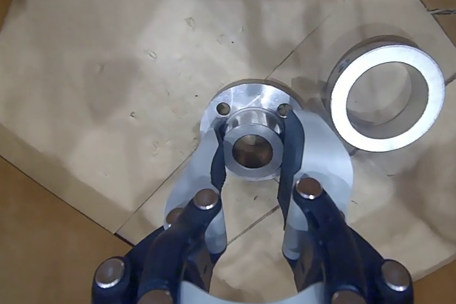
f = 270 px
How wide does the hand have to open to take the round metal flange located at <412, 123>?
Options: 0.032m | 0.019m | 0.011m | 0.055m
0.055m

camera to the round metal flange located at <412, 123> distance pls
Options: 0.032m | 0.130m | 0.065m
0.130m

